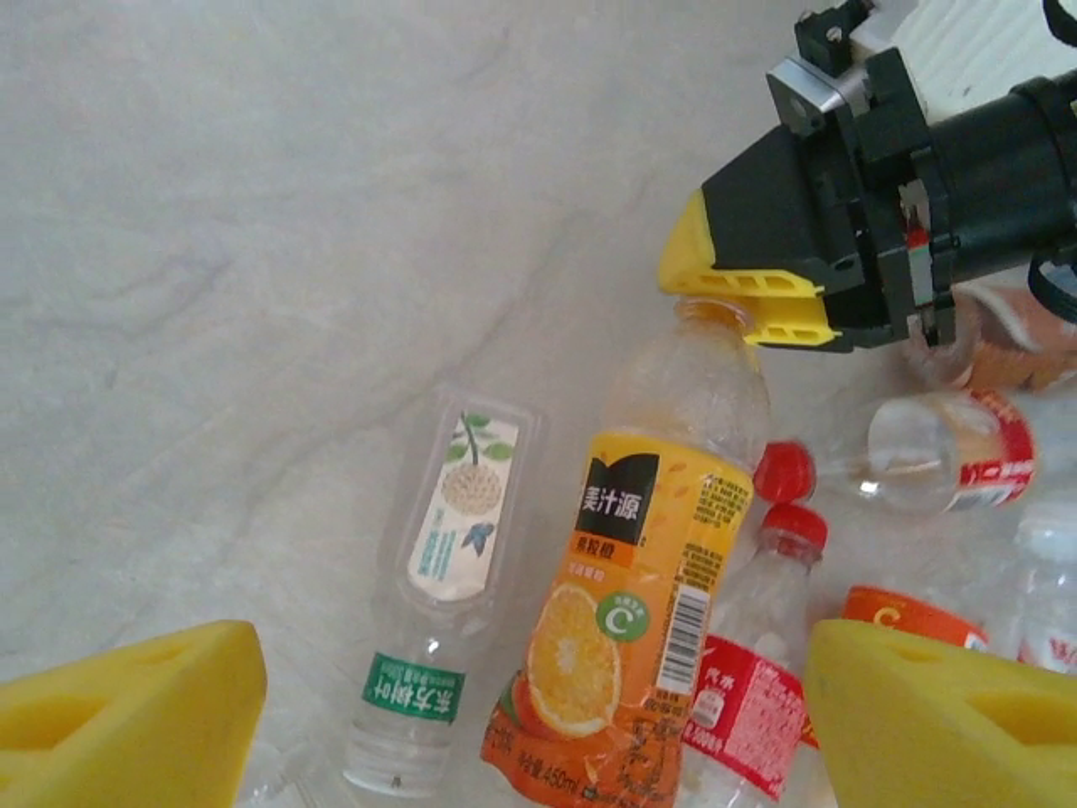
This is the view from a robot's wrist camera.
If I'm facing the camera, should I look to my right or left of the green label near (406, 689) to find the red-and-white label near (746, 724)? left
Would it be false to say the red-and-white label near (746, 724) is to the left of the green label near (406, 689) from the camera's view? yes
